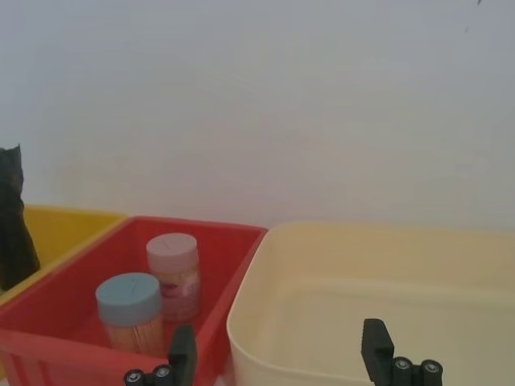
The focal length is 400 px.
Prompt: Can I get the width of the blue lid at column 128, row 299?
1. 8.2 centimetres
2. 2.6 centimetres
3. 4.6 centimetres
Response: 3

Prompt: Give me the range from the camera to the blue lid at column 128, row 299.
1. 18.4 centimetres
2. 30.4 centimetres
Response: 2

